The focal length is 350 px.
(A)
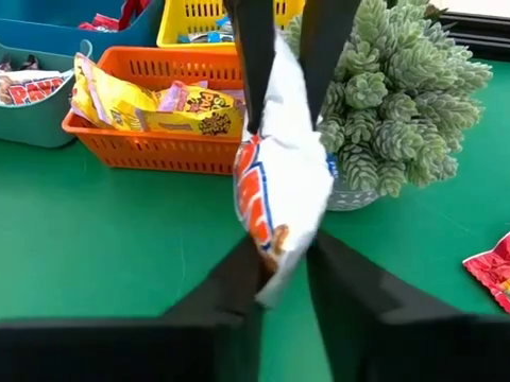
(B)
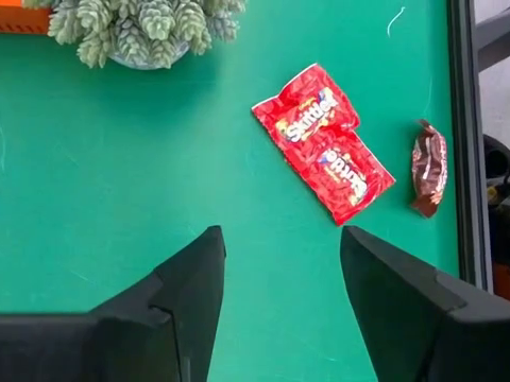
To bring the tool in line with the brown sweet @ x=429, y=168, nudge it right.
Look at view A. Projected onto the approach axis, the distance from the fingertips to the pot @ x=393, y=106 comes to 9.8 cm.
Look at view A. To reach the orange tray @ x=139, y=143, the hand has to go left.
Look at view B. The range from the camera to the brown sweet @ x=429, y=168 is 32.1 cm.
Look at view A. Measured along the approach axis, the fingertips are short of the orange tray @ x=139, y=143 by 16.3 cm.
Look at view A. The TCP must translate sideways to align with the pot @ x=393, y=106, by 7.0 cm right.
